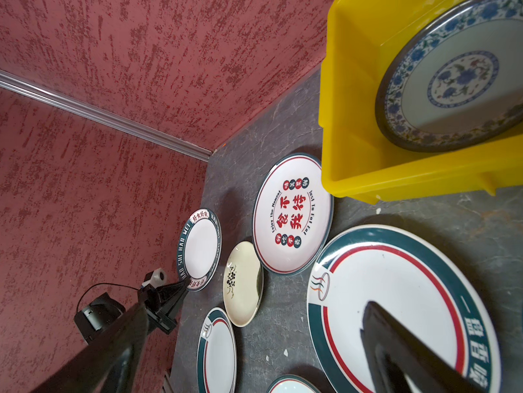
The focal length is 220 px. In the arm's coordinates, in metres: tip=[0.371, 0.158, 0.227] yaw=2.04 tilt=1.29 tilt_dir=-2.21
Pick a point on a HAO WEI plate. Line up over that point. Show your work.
HAO WEI plate: pixel (378, 264)
Going straight down, the gripper lands at: (446, 325)
Gap right in the picture ≈ -0.041 m
Gap up in the picture ≈ 0.058 m
Picture right, in the arm's axes = (cos(yaw), sin(yaw)) = (cos(2.04), sin(2.04)) = (-0.452, 0.892)
Picture up, in the arm's axes = (-sin(yaw), cos(yaw)) = (-0.892, -0.452)
Move = gap right × picture right + gap up × picture up = -0.041 × (-0.452, 0.892) + 0.058 × (-0.892, -0.452) = (-0.033, -0.063) m
Target = tip + move = (0.371, 0.158) + (-0.033, -0.063) = (0.338, 0.095) m
Distance to move = √((-0.033)² + (-0.063)²) = 0.071 m
Lined up to begin with (within 0.02 m)? 0.071 ≥ 0.02, so no
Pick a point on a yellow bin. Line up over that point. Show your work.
Yellow bin: pixel (495, 159)
Going straight down, the gripper lands at: (446, 325)
Gap right in the picture ≈ 0.086 m
Gap up in the picture ≈ 0.071 m
Picture right, in the arm's axes = (cos(yaw), sin(yaw)) = (cos(2.04), sin(2.04)) = (-0.452, 0.892)
Picture up, in the arm's axes = (-sin(yaw), cos(yaw)) = (-0.892, -0.452)
Move = gap right × picture right + gap up × picture up = 0.086 × (-0.452, 0.892) + 0.071 × (-0.892, -0.452) = (-0.102, 0.045) m
Target = tip + move = (0.371, 0.158) + (-0.102, 0.045) = (0.269, 0.203) m
Distance to move = √((-0.102)² + 0.045²) = 0.111 m
Lined up to begin with (within 0.02 m)? 0.111 ≥ 0.02, so no
